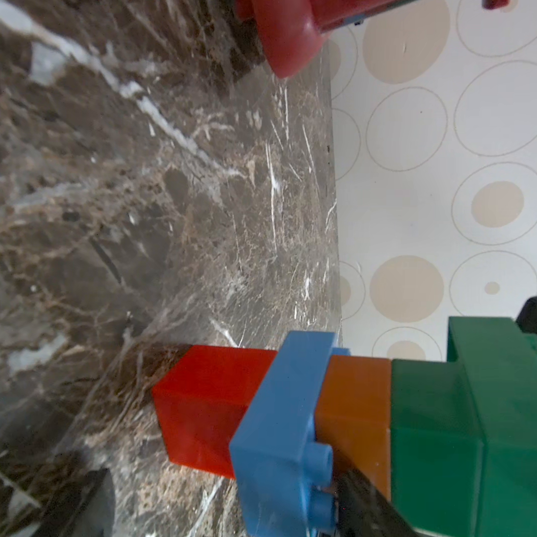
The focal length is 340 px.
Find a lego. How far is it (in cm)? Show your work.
Position in the image: (281, 463)
Opposite edges: (230, 442), (318, 442)
Apparent span = 318 - 230 = 88 px
Actual span ~ 2.3 cm
Depth = focal length * actual span / apparent span = 340 * 2.3 / 88 = 8.9 cm
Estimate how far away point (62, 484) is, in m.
0.089
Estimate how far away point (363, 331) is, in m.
0.595
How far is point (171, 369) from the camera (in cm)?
13.1
